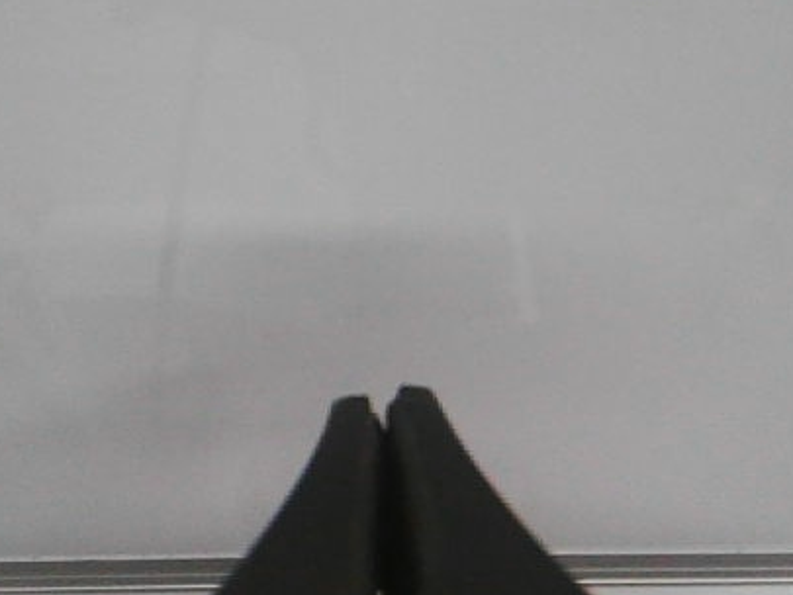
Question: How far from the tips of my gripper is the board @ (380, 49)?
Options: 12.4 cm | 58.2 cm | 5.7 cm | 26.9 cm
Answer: 12.4 cm

